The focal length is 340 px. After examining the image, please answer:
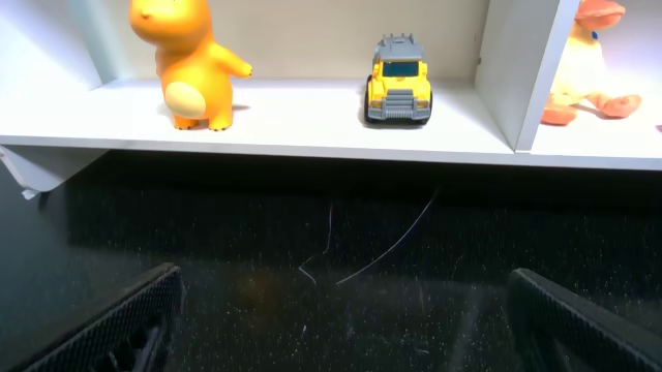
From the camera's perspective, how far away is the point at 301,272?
11.99 inches

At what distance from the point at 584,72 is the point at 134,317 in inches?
15.94

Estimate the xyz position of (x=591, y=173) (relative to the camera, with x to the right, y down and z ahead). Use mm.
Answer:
(334, -17, 414)

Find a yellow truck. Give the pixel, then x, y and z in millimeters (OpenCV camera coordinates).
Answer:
(398, 81), at (69, -98, 309)

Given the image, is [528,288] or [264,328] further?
[264,328]

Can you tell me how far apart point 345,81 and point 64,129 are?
336 millimetres

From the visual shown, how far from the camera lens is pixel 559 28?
22.6 cm

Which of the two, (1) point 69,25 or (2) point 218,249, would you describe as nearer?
(2) point 218,249

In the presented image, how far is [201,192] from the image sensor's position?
41.9 cm

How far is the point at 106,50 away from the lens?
495 mm

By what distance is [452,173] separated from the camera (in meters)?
0.430

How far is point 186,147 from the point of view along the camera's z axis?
12.69 inches

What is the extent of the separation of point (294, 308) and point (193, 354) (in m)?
0.080

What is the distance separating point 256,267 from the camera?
312mm

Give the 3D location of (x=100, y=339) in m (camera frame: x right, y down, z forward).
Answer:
(-0.045, 0.031, 0.068)

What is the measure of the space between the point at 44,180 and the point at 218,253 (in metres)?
0.280

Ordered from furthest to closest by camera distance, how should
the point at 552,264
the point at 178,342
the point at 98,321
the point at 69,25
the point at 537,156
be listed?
the point at 69,25 > the point at 552,264 > the point at 537,156 > the point at 178,342 > the point at 98,321

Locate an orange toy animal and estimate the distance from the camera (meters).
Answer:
(191, 62), 0.304 meters

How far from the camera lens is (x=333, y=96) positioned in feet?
1.331
